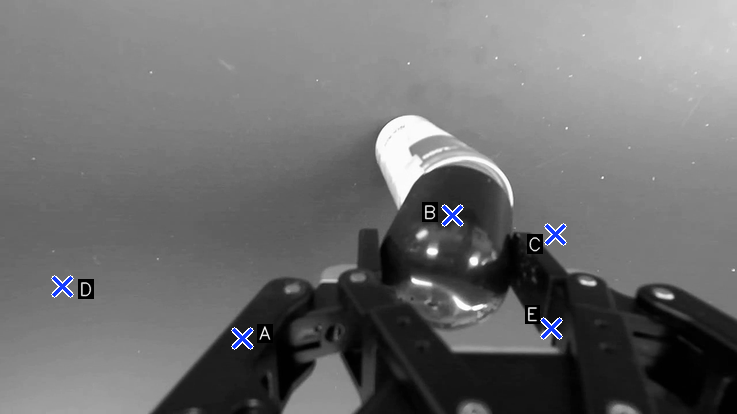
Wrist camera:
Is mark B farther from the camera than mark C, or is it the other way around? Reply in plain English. Between mark B and mark C, the object deeper in the scene is mark C.
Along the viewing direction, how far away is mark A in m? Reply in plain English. Mark A lies at roughly 0.095 m from the camera.
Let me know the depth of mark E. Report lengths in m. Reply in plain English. The z-distance from the camera to mark E is 0.132 m.
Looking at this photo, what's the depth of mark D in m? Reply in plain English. The estimated depth of mark D from the camera is 0.350 m.
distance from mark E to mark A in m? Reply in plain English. From mark E to mark A it is 0.094 m.
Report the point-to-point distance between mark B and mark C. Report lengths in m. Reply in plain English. Straight-line distance, mark B to mark C: 0.258 m.
